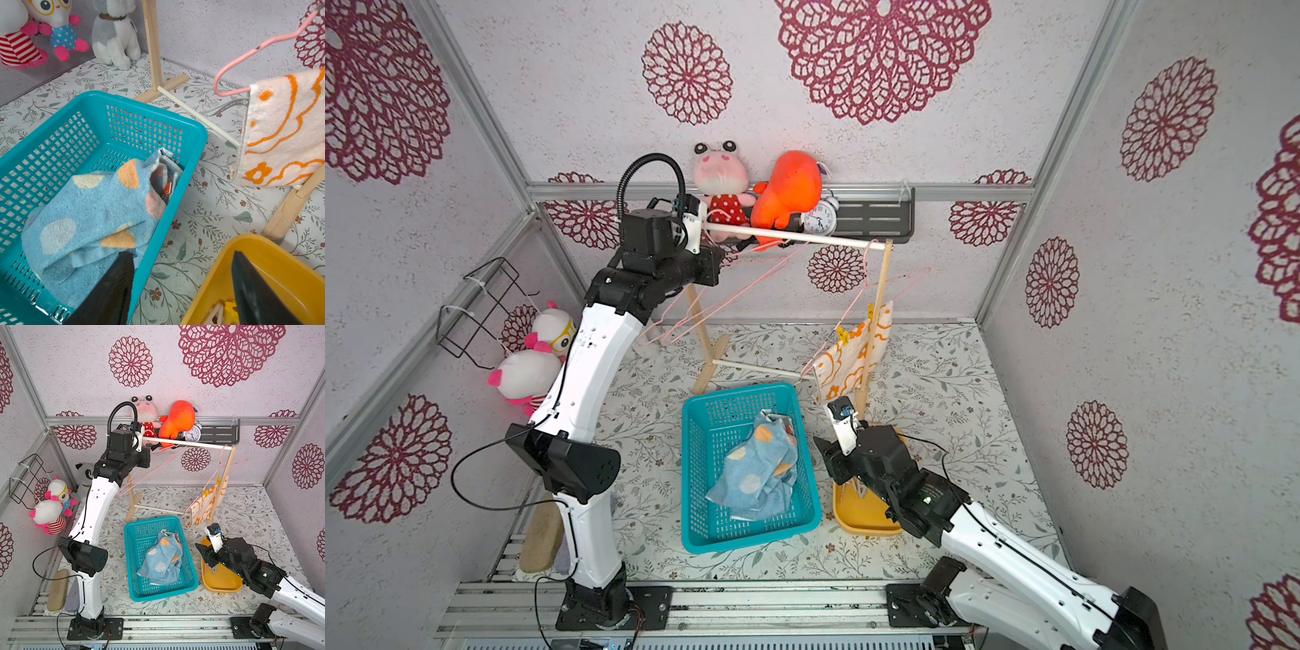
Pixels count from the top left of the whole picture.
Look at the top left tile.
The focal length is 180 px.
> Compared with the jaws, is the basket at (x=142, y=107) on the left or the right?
left
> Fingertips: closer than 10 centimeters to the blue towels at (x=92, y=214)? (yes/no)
No
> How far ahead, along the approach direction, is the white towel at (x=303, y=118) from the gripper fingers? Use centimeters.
16.0
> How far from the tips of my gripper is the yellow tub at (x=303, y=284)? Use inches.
9.2
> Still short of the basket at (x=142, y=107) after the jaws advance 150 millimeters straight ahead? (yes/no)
Yes
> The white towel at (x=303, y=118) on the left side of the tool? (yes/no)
No
